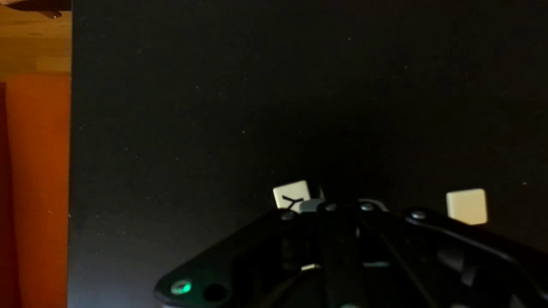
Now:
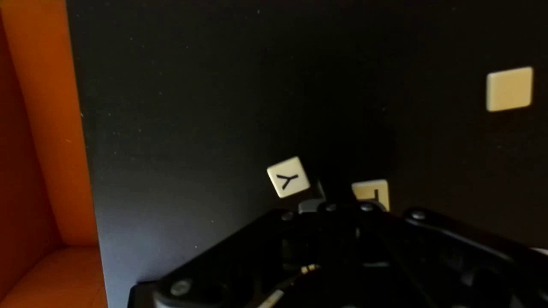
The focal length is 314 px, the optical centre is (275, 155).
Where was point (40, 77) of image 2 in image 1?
[32, 148]
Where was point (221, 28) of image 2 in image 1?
[209, 145]
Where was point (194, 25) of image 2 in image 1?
[185, 141]
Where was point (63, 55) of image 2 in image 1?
[59, 129]
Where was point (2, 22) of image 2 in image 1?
[5, 96]
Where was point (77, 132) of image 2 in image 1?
[60, 203]
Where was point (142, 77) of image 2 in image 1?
[132, 183]
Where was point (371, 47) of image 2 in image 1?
[343, 166]
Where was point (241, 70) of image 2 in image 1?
[225, 181]
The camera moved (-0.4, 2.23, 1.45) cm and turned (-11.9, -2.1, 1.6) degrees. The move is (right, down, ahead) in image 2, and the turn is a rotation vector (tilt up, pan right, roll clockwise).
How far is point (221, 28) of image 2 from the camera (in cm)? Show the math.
In image 1: (209, 145)
Lens distortion: small
With the camera's turn undone = (209, 145) rotated by (11.9, 2.1, -1.6) degrees = (218, 80)
Parallax in y = 80 - 28 = 52 px
Pixels from centre = 80 - 155 = -75 px
Depth = (focal length · move down - pixels from centre · move ahead) / parallax = (314 · 2.23 - (-75) · 1.45) / 52 = (700.22 - (-108.75)) / 52 = 808.97 / 52 = 15.6 cm
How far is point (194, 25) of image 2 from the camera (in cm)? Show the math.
In image 1: (185, 141)
Lens distortion: small
With the camera's turn undone = (185, 141) rotated by (11.9, 2.1, -1.6) degrees = (194, 77)
Parallax in y = 77 - 25 = 52 px
Pixels from centre = 77 - 155 = -78 px
Depth = (focal length · move down - pixels from centre · move ahead) / parallax = (314 · 2.23 - (-78) · 1.45) / 52 = (700.22 - (-113.1)) / 52 = 813.32 / 52 = 15.6 cm
